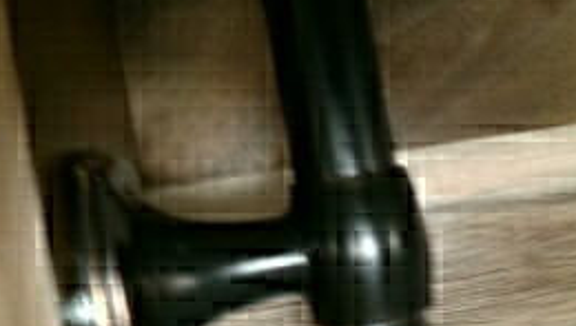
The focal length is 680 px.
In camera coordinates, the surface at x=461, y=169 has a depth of 196 mm.
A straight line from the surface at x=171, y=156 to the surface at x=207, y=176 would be 11 mm long.
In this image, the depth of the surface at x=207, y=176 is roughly 193 mm.
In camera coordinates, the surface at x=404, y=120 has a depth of 195 mm.
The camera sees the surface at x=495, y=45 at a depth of 195 mm.
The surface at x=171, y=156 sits 193 mm from the camera.
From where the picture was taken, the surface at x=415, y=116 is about 195 mm away.
